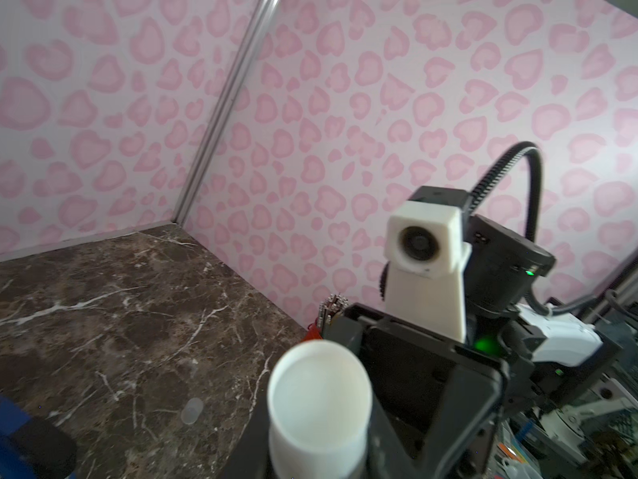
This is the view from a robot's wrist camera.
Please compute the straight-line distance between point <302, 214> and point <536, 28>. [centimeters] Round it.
Approximately 65 centimeters.
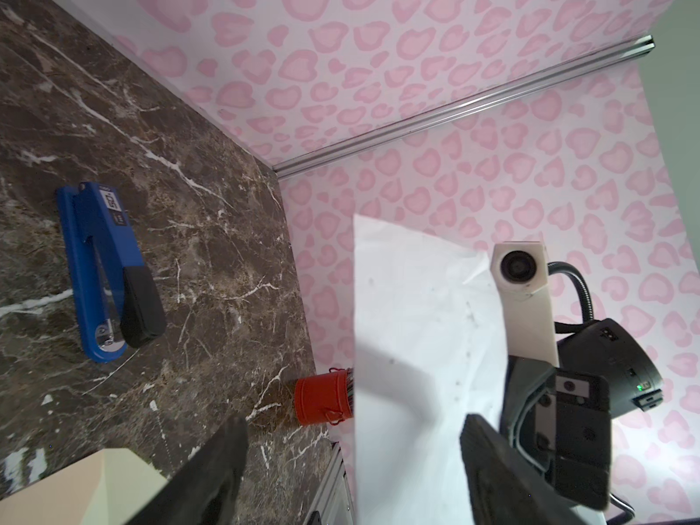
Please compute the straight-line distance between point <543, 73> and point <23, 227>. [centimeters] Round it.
Approximately 97 centimeters.
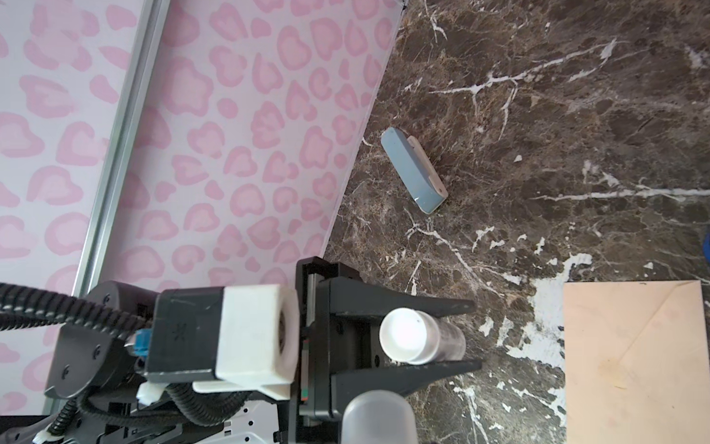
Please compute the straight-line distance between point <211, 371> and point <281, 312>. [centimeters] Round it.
Approximately 3 centimeters.
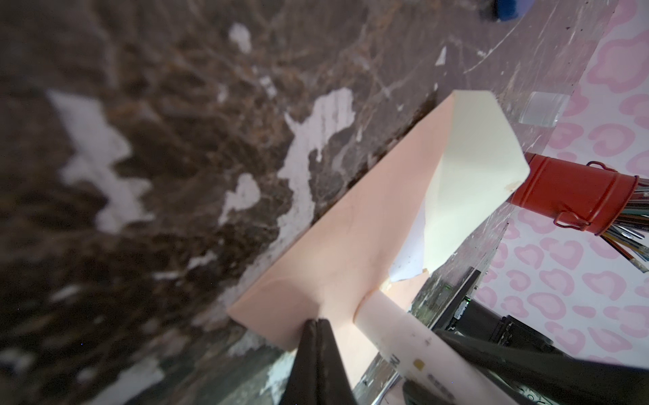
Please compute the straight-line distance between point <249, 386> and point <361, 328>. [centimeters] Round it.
Approximately 6 centimeters.
